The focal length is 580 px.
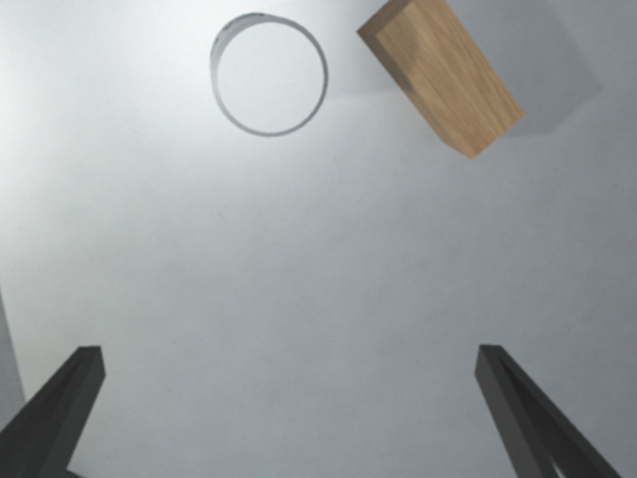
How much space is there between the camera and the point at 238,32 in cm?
34.6

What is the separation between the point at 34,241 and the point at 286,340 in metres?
0.242

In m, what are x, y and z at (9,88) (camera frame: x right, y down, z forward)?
(-0.234, -0.114, 0.434)

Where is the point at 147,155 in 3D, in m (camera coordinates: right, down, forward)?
(-0.140, -0.068, 0.471)

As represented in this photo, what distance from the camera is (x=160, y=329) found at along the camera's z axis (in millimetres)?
533

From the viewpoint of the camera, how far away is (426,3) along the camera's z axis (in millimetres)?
409

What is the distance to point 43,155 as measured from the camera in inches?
17.97

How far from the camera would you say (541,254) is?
1.891 feet

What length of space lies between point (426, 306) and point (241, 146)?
240 mm

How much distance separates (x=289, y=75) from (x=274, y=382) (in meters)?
0.326

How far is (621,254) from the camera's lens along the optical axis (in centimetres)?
59.3

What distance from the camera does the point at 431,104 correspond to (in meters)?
0.437

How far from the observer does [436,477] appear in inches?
26.16

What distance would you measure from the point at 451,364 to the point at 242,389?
21.5cm
